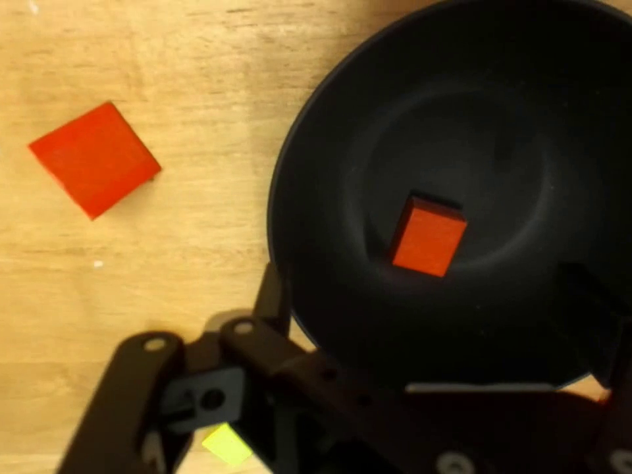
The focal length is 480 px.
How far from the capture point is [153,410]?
0.089 meters

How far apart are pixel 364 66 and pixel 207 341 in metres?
0.114

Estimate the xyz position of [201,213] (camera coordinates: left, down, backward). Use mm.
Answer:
(61, -12, -259)

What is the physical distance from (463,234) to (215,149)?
134mm

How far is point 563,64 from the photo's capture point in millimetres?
192

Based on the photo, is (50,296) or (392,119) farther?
(50,296)

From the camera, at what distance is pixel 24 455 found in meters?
0.337

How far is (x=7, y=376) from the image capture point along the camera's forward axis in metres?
0.311

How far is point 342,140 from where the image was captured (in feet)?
0.708

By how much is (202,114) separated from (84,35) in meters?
0.062

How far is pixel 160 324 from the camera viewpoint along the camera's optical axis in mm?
288

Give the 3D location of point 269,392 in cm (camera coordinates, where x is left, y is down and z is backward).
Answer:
(0.9, 3.1, -9.6)

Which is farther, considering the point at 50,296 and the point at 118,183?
the point at 50,296

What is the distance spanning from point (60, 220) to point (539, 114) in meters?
0.249

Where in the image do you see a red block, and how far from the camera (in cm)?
[430, 237], 23.6 cm

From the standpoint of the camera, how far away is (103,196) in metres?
0.224

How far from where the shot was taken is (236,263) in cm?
27.0
